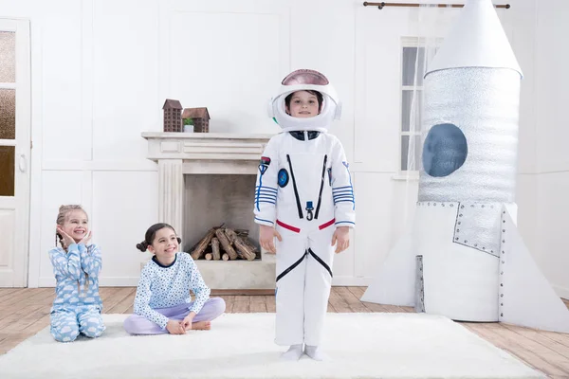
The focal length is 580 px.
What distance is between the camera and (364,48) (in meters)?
4.73

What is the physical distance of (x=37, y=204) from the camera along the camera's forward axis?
4559 mm

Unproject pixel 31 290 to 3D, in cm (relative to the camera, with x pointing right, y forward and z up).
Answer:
(-193, 441, -77)

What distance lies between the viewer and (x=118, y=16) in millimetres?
4617

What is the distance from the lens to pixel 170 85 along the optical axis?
15.2 ft

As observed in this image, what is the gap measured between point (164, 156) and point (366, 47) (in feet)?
6.14

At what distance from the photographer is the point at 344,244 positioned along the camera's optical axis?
2.28 meters

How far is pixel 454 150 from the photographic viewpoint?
337cm

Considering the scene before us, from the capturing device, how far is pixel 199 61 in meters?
4.67

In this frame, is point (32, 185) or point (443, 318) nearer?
point (443, 318)

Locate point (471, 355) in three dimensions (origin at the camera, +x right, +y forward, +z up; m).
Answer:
(0.79, 2.45, -0.70)

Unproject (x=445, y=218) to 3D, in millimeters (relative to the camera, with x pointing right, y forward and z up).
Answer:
(932, 3355, -168)

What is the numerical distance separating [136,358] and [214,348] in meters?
0.36

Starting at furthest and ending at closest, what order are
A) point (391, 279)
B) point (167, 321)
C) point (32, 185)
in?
1. point (32, 185)
2. point (391, 279)
3. point (167, 321)

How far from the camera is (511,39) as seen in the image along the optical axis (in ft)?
15.6

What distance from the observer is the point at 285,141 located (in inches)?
92.5

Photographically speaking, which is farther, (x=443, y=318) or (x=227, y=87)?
(x=227, y=87)

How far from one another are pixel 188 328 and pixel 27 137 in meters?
2.53

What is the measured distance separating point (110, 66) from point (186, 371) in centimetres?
314

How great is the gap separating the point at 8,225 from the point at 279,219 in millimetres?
3106

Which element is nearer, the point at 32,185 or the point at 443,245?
the point at 443,245

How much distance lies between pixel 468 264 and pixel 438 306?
31cm

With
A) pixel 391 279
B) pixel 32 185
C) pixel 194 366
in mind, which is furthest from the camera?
pixel 32 185
